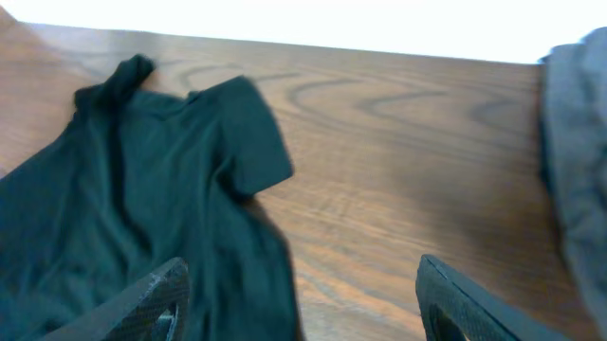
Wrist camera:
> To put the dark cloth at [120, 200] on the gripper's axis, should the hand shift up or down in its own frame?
down
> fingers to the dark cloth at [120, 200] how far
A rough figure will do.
0.41 m
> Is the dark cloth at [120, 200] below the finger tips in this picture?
no
